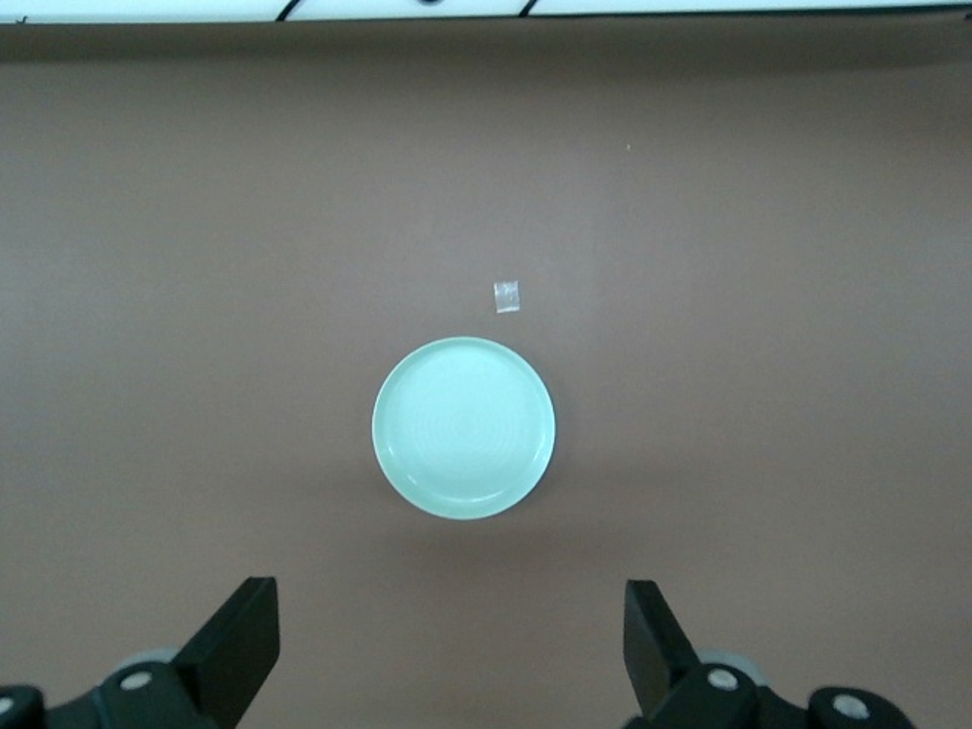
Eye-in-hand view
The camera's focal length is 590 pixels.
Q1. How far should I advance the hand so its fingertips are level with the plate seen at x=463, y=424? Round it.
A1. Around 0.44 m

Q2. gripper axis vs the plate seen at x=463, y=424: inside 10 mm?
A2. No

